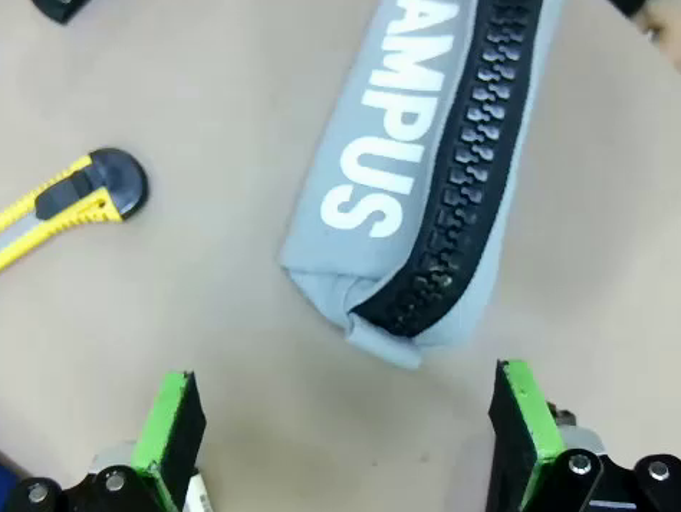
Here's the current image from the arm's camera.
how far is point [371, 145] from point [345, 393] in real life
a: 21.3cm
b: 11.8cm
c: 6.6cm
b: 11.8cm
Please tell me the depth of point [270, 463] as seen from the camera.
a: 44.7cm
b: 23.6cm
b: 23.6cm
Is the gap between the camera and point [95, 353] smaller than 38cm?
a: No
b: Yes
b: Yes
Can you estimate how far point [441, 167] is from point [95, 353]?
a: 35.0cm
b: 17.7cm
b: 17.7cm
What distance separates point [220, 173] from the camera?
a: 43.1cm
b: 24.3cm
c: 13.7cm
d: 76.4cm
b: 24.3cm
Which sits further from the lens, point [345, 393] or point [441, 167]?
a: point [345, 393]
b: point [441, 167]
a: point [345, 393]
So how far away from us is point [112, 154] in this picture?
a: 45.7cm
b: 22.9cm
b: 22.9cm
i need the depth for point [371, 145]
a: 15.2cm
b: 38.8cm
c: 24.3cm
c: 24.3cm
